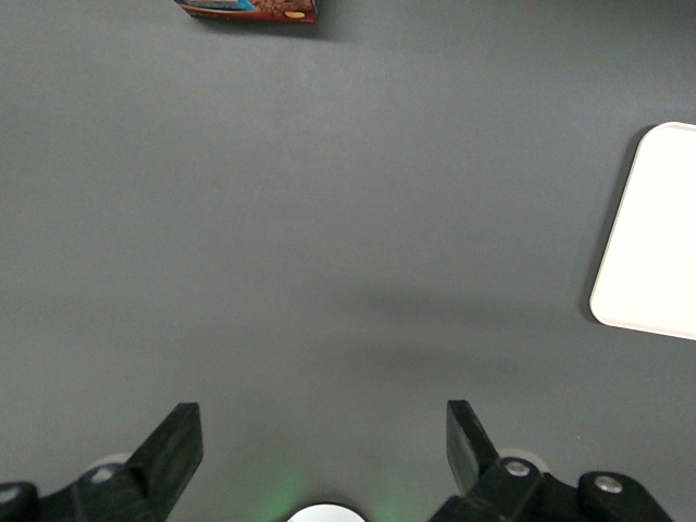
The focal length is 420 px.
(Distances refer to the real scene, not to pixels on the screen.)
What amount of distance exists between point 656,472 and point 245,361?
61.3 centimetres

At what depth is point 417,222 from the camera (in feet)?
1.698

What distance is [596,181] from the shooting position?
1.618 feet

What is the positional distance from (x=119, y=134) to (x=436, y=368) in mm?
501

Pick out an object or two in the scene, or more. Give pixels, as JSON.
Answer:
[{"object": "pale pink tray", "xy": [658, 233]}]

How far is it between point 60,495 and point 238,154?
0.447 m

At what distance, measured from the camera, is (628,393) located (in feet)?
1.889

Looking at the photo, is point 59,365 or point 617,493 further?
point 59,365

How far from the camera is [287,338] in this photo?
57.4 cm

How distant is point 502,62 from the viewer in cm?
45.9

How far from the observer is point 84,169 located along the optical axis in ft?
1.694

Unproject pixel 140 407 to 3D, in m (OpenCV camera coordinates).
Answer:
(-0.309, 0.207, 0.616)

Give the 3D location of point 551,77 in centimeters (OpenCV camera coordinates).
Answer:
(22.2, -20.9, 46.3)

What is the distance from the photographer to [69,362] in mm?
598

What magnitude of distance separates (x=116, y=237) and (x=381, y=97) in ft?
1.232

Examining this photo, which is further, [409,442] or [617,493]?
[409,442]

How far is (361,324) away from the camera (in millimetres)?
563

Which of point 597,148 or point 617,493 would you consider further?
point 597,148
